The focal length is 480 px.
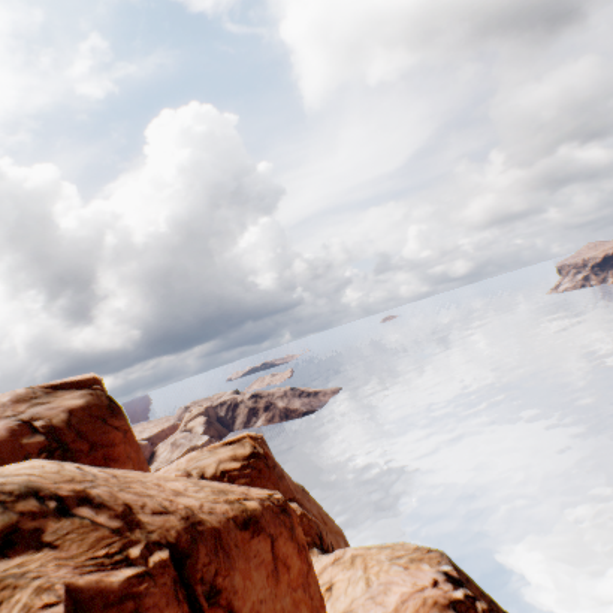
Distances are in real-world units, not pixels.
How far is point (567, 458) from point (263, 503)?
57.8 m

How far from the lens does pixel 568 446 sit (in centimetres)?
6513

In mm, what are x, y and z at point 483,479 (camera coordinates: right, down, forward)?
(22684, 22370, 63551)

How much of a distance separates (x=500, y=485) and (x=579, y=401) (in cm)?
2848

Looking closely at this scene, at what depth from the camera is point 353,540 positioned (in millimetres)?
58500

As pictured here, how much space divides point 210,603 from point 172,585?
76.9 inches

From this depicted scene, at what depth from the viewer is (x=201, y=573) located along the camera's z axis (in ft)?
40.0

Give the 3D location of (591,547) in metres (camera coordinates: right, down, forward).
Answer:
(25.05, 21.40, 44.13)

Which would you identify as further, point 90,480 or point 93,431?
point 93,431

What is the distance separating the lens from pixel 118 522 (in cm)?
1177

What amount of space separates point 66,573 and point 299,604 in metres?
8.67

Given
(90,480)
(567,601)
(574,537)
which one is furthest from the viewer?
(574,537)

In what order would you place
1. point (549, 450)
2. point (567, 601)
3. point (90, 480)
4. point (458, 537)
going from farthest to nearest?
point (549, 450) → point (458, 537) → point (567, 601) → point (90, 480)

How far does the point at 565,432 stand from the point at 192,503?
2718 inches

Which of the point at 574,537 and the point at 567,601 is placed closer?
the point at 567,601

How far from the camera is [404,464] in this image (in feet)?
253

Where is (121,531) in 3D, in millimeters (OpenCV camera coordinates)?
(-4488, 5447, 11531)

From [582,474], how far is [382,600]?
155 feet

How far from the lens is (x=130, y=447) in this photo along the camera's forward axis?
20646 millimetres

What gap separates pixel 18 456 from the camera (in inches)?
630

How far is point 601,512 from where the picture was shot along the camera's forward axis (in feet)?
160

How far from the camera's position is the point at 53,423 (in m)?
18.5
